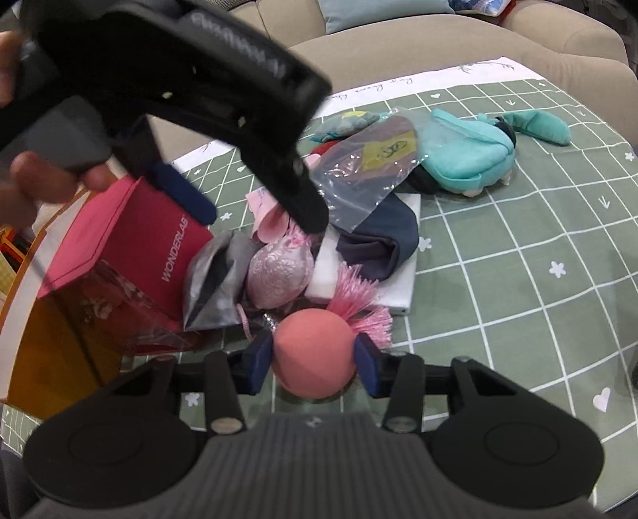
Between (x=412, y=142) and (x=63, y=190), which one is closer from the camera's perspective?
(x=63, y=190)

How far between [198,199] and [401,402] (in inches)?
6.54

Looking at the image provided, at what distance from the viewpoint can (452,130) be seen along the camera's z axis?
22.9 centimetres

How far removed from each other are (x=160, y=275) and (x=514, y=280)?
0.252m

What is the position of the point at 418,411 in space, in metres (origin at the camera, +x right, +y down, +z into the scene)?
(0.025, 0.033, 0.063)

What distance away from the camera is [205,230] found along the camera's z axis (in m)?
0.272

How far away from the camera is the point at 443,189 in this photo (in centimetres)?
23.6

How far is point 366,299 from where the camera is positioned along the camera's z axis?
0.190m

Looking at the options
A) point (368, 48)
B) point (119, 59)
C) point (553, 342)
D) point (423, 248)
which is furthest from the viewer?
point (368, 48)

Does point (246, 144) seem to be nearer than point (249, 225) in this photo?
Yes

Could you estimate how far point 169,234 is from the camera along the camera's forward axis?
21.8 cm

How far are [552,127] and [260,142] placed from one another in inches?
12.24

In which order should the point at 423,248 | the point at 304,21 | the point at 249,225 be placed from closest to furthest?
the point at 423,248 → the point at 249,225 → the point at 304,21

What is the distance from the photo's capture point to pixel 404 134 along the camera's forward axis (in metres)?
0.231

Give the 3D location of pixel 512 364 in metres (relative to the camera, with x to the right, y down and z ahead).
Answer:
(0.119, 0.056, 0.145)

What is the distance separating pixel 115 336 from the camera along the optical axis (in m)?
0.226

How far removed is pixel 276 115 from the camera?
2.89 inches

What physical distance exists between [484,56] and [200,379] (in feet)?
2.170

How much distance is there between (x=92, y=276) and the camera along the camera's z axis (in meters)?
0.157

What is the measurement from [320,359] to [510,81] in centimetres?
47.5

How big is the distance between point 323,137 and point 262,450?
315 millimetres

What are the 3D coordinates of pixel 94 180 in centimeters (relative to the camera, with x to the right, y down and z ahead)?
(-9.5, -3.9, 9.9)

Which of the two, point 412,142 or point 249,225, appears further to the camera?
point 249,225
